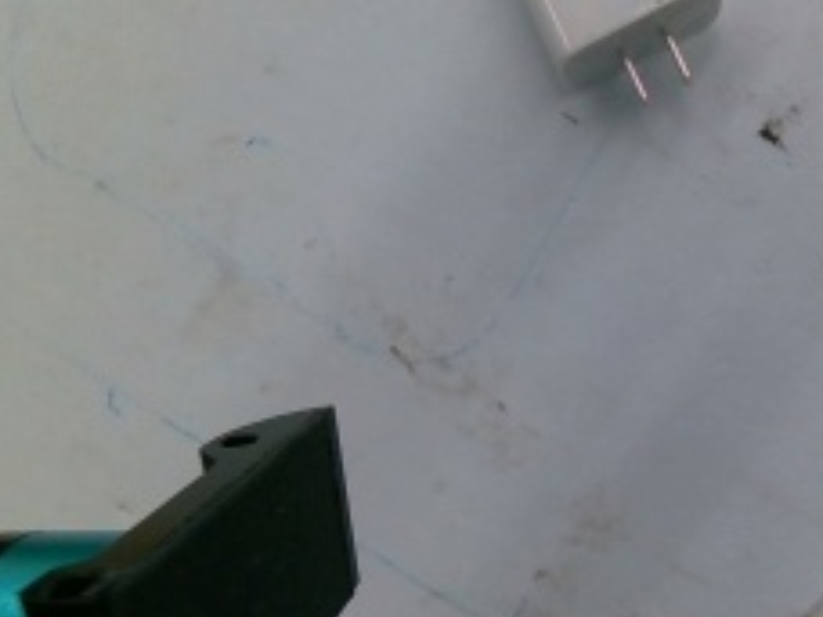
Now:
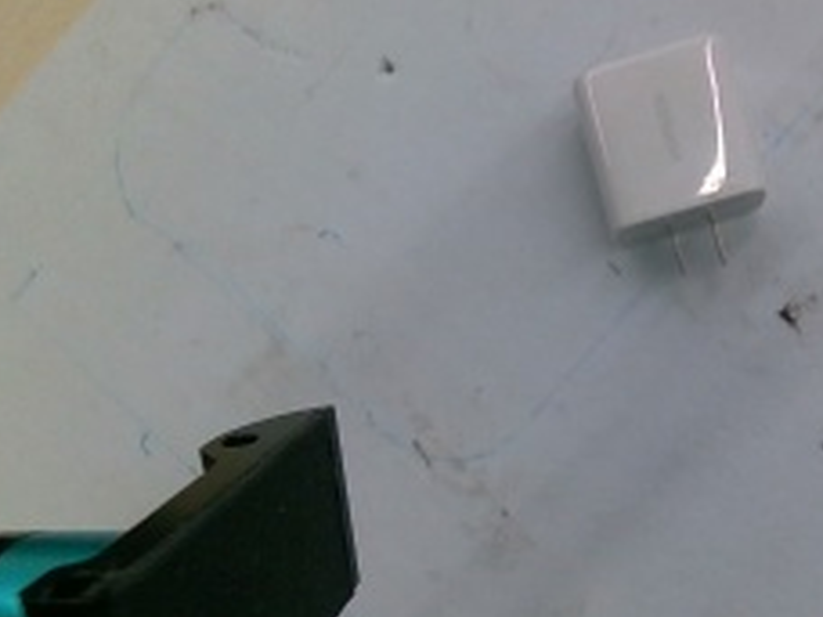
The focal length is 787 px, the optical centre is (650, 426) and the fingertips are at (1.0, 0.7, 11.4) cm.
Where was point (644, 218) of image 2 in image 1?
[589, 42]
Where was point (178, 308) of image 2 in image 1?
[115, 252]
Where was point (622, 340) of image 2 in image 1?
[593, 197]
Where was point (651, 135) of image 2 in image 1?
out of view
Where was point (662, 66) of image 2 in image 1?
out of view
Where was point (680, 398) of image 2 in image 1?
[667, 248]
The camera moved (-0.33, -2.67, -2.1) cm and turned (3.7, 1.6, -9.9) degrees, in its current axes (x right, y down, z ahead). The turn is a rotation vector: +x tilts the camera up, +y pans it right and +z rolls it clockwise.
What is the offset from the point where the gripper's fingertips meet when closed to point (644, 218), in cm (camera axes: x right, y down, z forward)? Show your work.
Match in image 1: (589, 42)
Lens distortion: small
Without the rotation = (589, 42) rotated by (-3.7, -1.6, 9.9) degrees = (630, 96)
Shift in y = 96 - 218 = -122 px
Pixels from centre = 96 - 426 = -330 px
Depth = (focal length * move down - pixels from centre * move ahead) / shift = (787 * (-2.67) - (-330) * (-2.1)) / (-122) = (-2101.29 - 693) / (-122) = -2794.29 / (-122) = 22.9 cm
Right of the camera = (x - centre x) * depth / focal length = (644 - 650) * 22.9 / 787 = -0.2 cm
Down from the camera = (y - centre y) * depth / focal length = (218 - 426) * 22.9 / 787 = -6.1 cm
Offset = (right, down, depth) - fingertips = (-0.2, -6.1, 22.9) - (1.0, 0.7, 11.4) = (-1.2, -6.8, 11.5) cm
Between the fingers? no
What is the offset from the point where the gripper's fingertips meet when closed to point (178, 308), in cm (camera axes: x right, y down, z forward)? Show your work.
Match in image 1: (115, 252)
Lens distortion: small
Without the rotation = (115, 252) rotated by (-3.7, -1.6, 9.9) degrees = (125, 211)
Shift in y = 211 - 308 = -97 px
Pixels from centre = 211 - 426 = -215 px
Depth = (focal length * move down - pixels from centre * move ahead) / shift = (787 * (-2.67) - (-215) * (-2.1)) / (-97) = (-2101.29 - 451.5) / (-97) = -2552.79 / (-97) = 26.3 cm
Right of the camera = (x - centre x) * depth / focal length = (178 - 650) * 26.3 / 787 = -15.8 cm
Down from the camera = (y - centre y) * depth / focal length = (308 - 426) * 26.3 / 787 = -3.9 cm
Offset = (right, down, depth) - fingertips = (-15.8, -3.9, 26.3) - (1.0, 0.7, 11.4) = (-16.8, -4.6, 14.9) cm
Between the fingers? no
